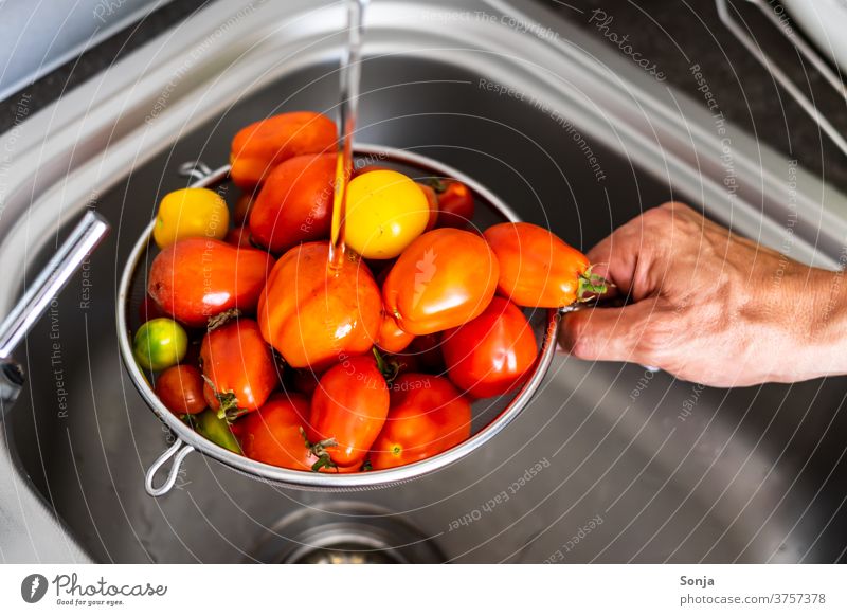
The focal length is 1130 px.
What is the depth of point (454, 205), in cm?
64.1
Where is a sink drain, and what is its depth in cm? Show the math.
Location: (346, 538)
Opposite edges: (264, 538), (433, 542)
Span in the image = √((433 - 264)² + (542 - 538)²) = 169 px
True span ≈ 10.1 cm
Depth = focal length · true span / span in the image = 1130 · 10.1 / 169 = 67.5 cm
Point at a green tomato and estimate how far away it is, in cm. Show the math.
Location: (160, 344)
Opposite edges: (136, 358), (184, 330)
Span in the image = √((184 - 136)² + (358 - 330)²) = 56 px
True span ≈ 2.9 cm
Depth = focal length · true span / span in the image = 1130 · 2.9 / 56 = 58.5 cm
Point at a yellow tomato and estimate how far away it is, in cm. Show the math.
Location: (384, 214)
Opposite edges: (365, 257), (400, 174)
Span in the image = √((400 - 365)² + (257 - 174)²) = 90 px
True span ≈ 4.6 cm
Depth = focal length · true span / span in the image = 1130 · 4.6 / 90 = 57.8 cm
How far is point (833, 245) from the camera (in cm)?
70.3
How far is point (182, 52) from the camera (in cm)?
70.2
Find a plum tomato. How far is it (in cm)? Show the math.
Location: (319, 307)
Opposite edges: (263, 291), (379, 325)
Span in the image = √((379 - 263)² + (325 - 291)²) = 121 px
True span ≈ 6.0 cm
Depth = focal length · true span / span in the image = 1130 · 6.0 / 121 = 56.0 cm
